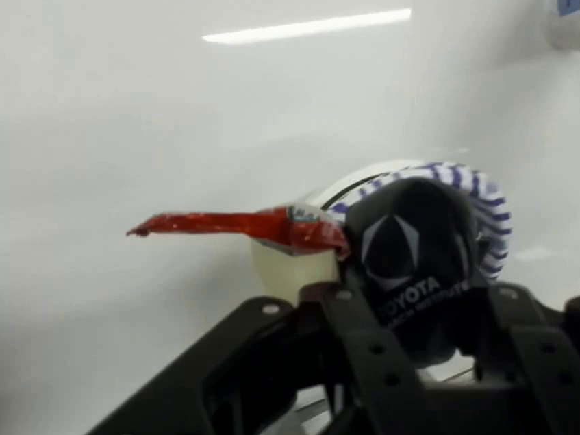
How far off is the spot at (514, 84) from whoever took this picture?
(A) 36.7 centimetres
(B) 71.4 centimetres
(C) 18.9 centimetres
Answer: A
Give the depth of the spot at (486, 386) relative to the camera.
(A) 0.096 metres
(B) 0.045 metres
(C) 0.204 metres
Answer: A
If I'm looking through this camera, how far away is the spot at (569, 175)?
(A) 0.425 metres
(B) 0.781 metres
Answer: A
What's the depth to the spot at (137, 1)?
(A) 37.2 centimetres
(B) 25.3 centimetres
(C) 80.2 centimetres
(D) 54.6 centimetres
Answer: B
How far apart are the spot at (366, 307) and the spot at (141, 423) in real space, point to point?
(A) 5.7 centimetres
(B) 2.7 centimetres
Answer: A
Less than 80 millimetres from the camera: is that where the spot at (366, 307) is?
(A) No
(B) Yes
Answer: A
